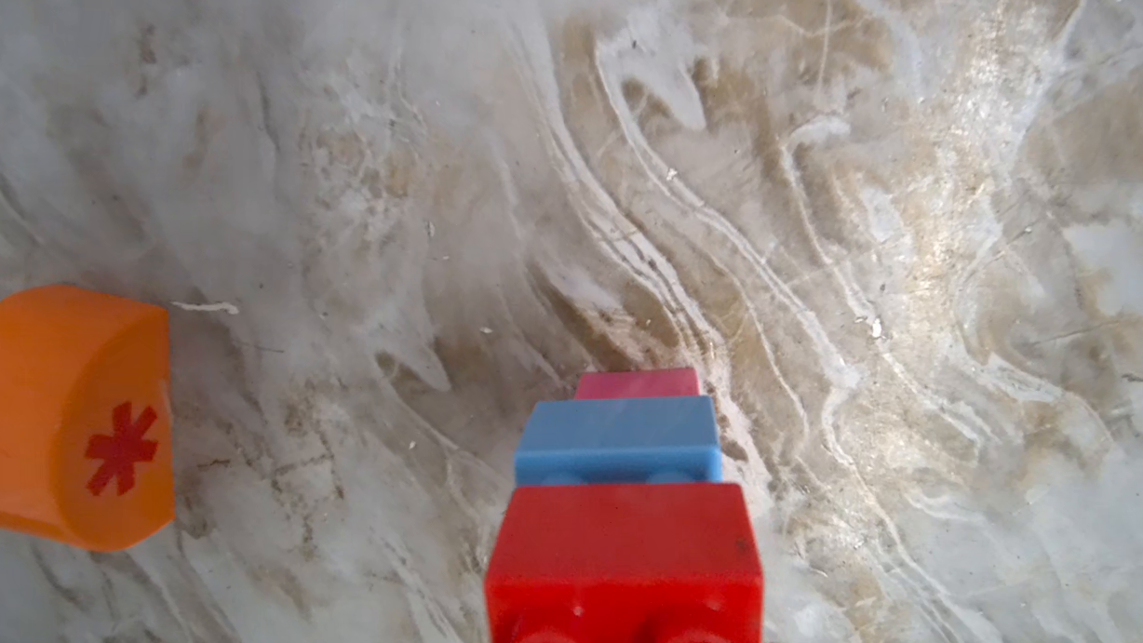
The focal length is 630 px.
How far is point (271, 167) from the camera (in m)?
0.159
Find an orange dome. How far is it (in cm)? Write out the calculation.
Location: (42, 421)
Opposite edges: (40, 287), (49, 539)
Apparent span = √((49 − 40)² + (539 − 287)²) = 252 px
Real span ≈ 6.0 cm
Distance = focal length × real span ÷ apparent span = 630 × 6.0 ÷ 252 = 15.0 cm
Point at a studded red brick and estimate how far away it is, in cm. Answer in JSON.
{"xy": [623, 605], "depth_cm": 7.0}
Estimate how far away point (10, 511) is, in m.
0.151
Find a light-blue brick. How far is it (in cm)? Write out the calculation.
Location: (617, 439)
Opposite edges: (519, 442), (718, 438)
Apparent span = √((718 − 519)² + (442 − 438)²) = 199 px
Real span ≈ 3.1 cm
Distance = focal length × real span ÷ apparent span = 630 × 3.1 ÷ 199 = 9.8 cm
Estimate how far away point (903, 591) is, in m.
0.189
